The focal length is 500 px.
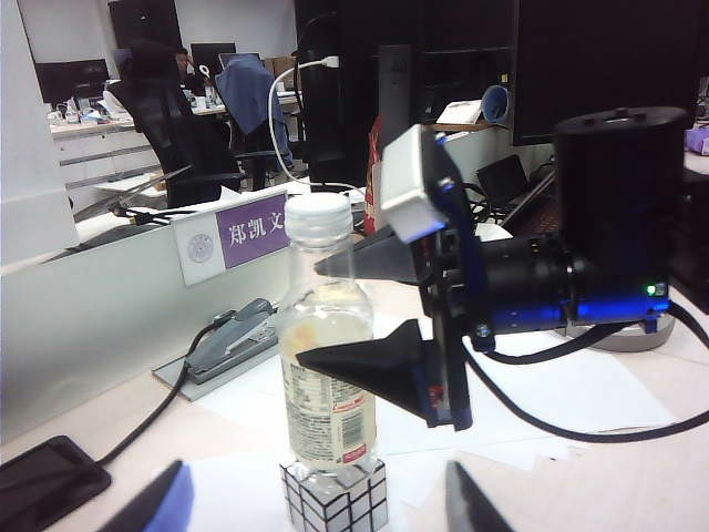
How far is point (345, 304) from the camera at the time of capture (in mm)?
313

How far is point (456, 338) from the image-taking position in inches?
10.27

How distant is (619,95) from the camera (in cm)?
123.1

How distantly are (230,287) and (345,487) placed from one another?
38.7cm

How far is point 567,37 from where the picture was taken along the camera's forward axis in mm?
1098

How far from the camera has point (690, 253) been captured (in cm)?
25.0

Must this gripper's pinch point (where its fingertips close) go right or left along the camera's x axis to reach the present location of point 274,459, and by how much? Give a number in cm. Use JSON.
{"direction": "left", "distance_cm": 7.3}

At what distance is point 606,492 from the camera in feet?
1.330

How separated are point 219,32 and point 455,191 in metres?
5.782

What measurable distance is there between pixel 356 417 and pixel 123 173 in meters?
3.954

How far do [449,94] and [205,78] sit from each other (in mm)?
4175

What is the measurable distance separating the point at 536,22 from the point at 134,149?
3436 mm

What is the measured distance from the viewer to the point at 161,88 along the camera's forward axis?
203.9 centimetres

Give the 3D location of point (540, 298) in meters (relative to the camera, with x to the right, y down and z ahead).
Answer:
(0.093, 0.017, 0.266)

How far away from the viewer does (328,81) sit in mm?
986

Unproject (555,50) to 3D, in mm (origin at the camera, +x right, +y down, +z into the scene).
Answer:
(415, -470, 1096)

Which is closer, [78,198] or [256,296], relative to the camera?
[256,296]

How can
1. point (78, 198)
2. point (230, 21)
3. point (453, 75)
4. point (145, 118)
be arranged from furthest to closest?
point (230, 21) > point (78, 198) > point (145, 118) > point (453, 75)

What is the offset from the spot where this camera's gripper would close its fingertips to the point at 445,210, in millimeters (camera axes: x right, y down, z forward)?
(49, -66, 151)

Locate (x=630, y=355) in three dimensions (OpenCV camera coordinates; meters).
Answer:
(0.305, 0.100, 0.577)

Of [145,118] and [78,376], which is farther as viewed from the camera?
[145,118]

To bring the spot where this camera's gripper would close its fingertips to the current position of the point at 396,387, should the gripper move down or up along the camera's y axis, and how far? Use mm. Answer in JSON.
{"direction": "down", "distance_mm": 27}

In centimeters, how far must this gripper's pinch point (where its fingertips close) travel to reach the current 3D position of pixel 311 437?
25.1

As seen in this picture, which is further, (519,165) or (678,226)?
(519,165)

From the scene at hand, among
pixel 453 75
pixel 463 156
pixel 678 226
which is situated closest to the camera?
pixel 678 226

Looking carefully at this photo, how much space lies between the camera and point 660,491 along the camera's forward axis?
0.403 metres

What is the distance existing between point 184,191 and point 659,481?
189.4cm
